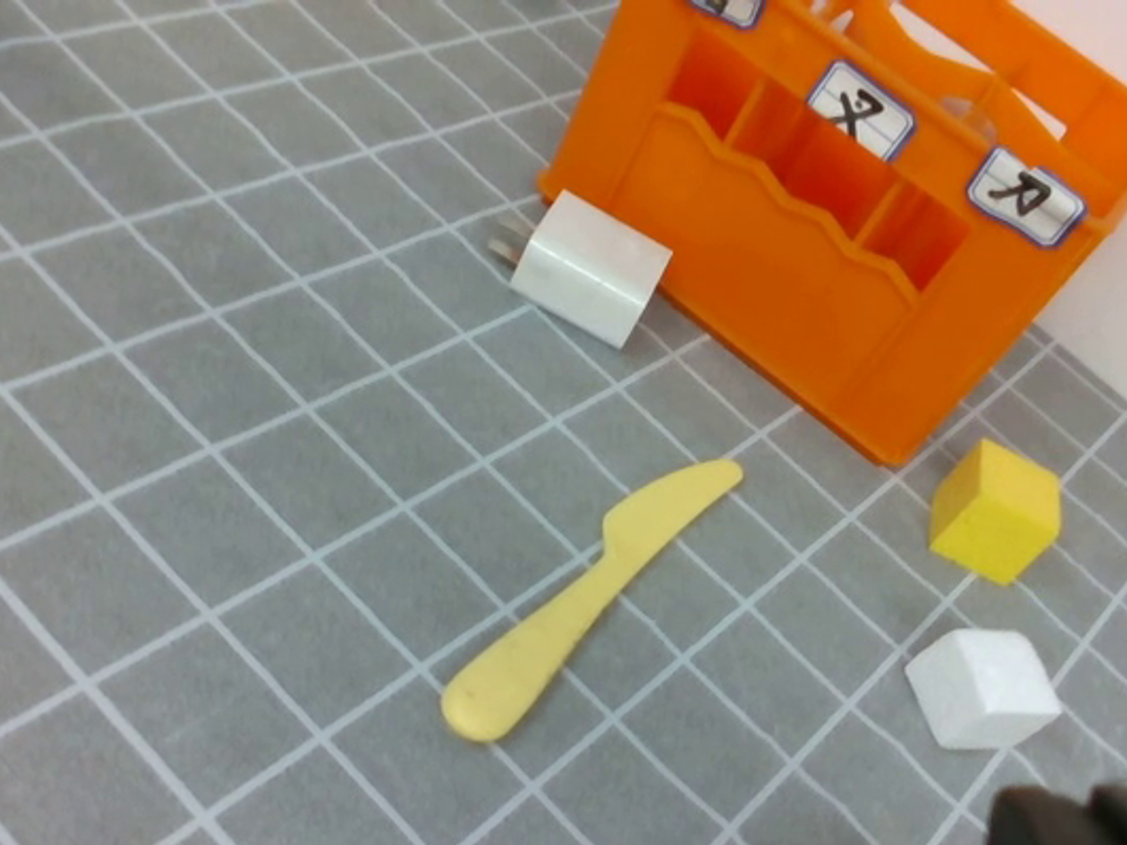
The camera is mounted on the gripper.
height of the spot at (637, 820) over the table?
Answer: Approx. 0.0 centimeters.
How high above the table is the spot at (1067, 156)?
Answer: Approx. 9.7 centimeters.
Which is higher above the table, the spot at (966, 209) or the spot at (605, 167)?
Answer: The spot at (966, 209).
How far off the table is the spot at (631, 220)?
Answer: Approx. 2.2 centimeters.
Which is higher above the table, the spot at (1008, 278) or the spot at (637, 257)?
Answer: The spot at (1008, 278).
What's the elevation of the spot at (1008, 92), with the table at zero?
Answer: Approx. 10.1 centimeters.
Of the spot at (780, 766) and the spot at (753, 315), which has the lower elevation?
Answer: The spot at (780, 766).
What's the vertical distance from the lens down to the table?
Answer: Approx. 29.7 centimeters.
